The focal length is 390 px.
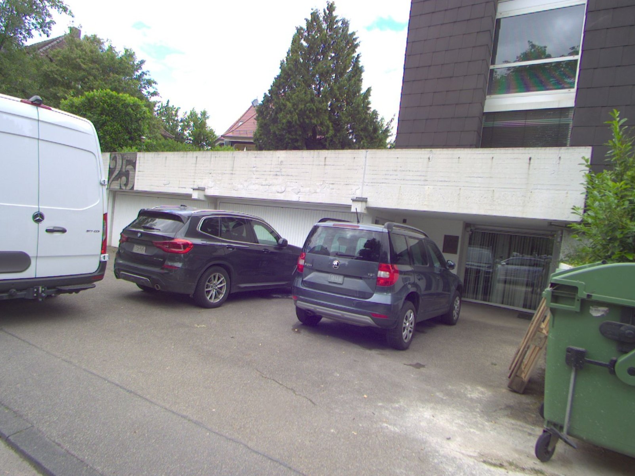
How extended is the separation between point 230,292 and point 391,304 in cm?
317

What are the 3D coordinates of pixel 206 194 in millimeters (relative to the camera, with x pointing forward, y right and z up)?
(11966, -3426, 1296)

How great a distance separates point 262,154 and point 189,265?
18.4 feet

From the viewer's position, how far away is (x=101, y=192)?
537cm

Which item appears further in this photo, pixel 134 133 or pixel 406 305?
pixel 134 133

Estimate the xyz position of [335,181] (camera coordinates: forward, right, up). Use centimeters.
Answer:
(981, 43, 135)

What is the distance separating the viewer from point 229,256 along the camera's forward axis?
676cm

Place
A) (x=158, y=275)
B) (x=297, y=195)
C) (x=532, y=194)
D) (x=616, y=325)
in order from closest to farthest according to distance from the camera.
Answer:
(x=616, y=325) → (x=158, y=275) → (x=532, y=194) → (x=297, y=195)

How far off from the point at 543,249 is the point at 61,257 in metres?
10.4

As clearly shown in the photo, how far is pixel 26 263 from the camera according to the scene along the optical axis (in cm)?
457

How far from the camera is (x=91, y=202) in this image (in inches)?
206

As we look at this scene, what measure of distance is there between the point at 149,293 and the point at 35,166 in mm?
3286

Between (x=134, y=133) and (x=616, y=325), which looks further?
(x=134, y=133)

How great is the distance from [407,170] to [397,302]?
4.63 meters

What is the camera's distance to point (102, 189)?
5360 millimetres

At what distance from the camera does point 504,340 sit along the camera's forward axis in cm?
667

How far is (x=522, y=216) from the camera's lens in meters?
7.79

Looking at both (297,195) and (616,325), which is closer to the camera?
(616,325)

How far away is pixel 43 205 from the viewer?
15.3ft

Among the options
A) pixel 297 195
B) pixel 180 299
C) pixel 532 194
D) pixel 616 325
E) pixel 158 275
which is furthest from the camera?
pixel 297 195

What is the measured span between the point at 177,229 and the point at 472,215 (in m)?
5.99

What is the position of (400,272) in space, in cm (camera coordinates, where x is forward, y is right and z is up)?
(502, 106, -43)

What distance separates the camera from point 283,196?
10581 mm
